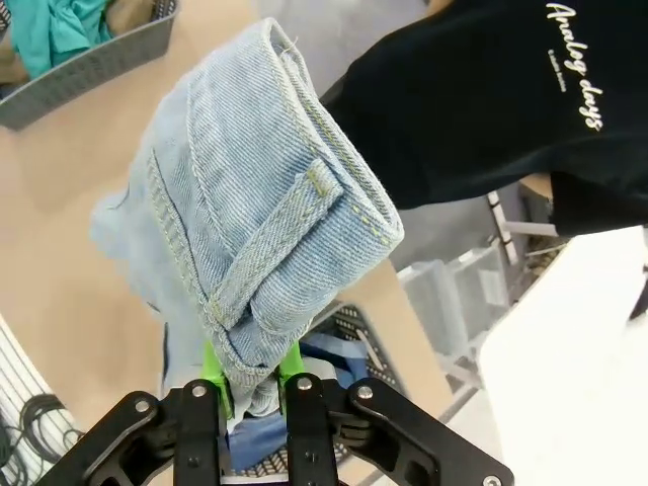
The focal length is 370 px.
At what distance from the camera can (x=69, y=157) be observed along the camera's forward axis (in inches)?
16.81

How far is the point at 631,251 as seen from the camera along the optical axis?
1.146 meters

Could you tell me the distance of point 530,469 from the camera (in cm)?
128.0

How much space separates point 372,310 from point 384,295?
0.035 metres

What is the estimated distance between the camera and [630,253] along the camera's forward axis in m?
1.144

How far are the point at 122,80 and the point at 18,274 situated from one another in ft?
1.073

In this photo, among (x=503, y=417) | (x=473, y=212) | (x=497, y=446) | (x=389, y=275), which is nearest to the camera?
(x=389, y=275)

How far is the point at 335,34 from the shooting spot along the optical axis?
1.520 meters

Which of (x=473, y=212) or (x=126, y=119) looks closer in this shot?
(x=126, y=119)

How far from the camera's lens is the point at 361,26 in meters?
1.568

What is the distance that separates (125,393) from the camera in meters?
0.476

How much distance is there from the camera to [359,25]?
5.126 ft

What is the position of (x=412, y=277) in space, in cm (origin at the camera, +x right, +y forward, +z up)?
(39.6, 163.2, -12.1)

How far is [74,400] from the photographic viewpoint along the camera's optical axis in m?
0.441

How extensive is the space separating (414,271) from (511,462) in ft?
3.087

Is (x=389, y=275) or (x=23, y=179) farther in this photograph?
(x=389, y=275)

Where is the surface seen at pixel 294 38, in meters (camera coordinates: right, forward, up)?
(-0.139, 1.455, 0.952)

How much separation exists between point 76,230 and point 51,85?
0.207m

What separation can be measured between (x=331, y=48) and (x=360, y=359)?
1.484 meters

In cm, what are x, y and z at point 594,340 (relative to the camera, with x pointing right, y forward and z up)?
(96.5, 103.6, -32.0)

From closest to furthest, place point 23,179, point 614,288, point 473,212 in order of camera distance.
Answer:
point 23,179, point 614,288, point 473,212

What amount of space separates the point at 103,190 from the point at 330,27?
4.818ft

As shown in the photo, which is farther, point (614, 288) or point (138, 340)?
point (614, 288)
